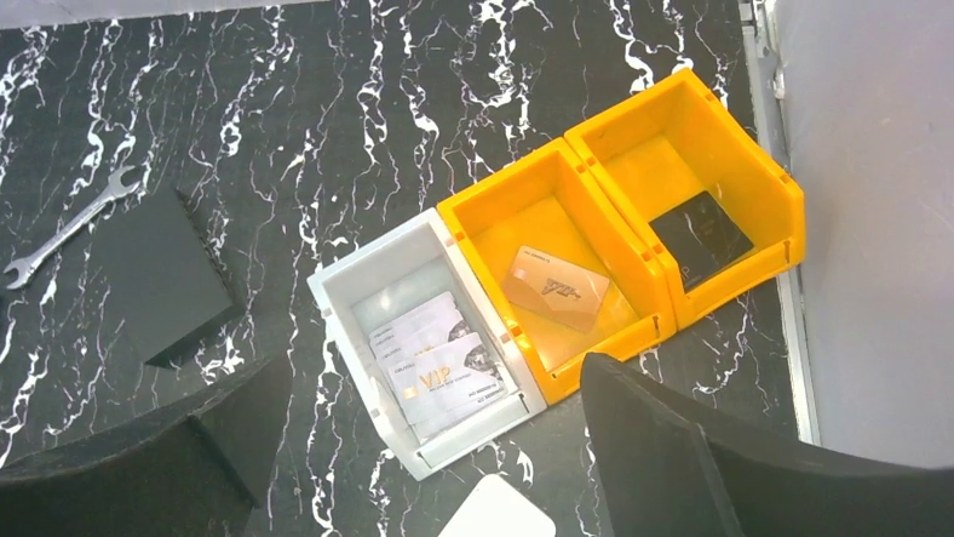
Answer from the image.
Operator: Suppose the gripper extends 5 inches forward. Do the fingertips end up short of the point level with the white bin located at (409, 266)?
Robot: Yes.
Operator: The white bin located at (409, 266) stays put; if you carried the orange bin located at (666, 148) there, would you move it right or left across the image?
Robot: Left.
Operator: In the wrist camera's frame, what's the left/right, up/down and forward/back translation from the orange bin located at (666, 148) to the tan card located at (552, 287)? Measure in inches.
Robot: Left 4.4 inches / down 5.2 inches / back 0.8 inches.
Operator: Compared to the white bin located at (409, 266), which way vertically is the orange bin located at (666, 148) in the image, down or up?
Robot: Up.
